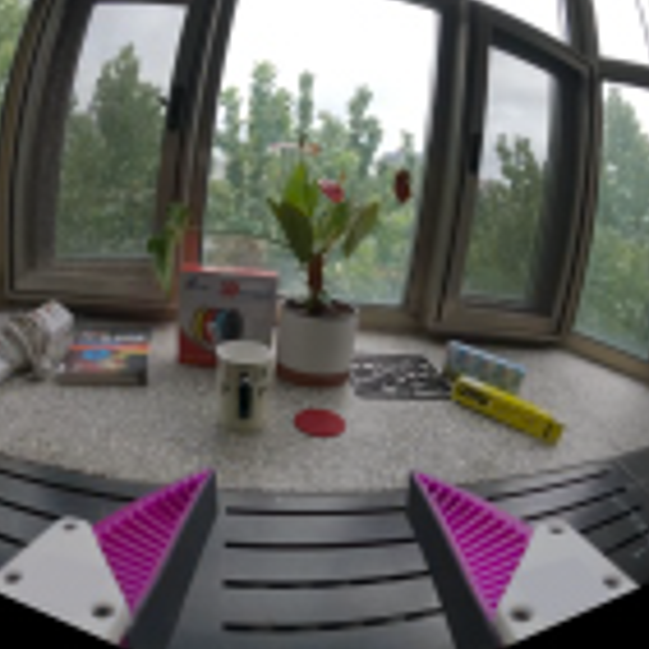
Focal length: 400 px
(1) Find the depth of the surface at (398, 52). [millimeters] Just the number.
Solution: 1014
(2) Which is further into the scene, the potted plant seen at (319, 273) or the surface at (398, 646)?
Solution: potted plant seen at (319, 273)
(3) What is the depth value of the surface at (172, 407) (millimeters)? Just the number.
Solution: 667
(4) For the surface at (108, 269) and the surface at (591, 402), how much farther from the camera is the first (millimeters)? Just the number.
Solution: 163
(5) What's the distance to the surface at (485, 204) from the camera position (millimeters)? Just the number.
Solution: 1186
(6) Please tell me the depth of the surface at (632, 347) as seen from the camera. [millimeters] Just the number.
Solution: 1151
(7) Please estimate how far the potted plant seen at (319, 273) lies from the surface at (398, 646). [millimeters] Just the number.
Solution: 684
